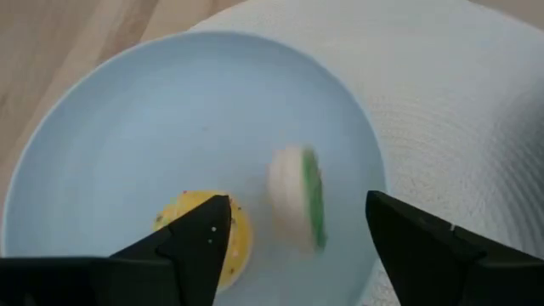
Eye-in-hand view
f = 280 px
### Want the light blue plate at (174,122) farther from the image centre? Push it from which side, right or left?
Right.

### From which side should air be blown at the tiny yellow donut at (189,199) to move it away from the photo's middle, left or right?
Right.

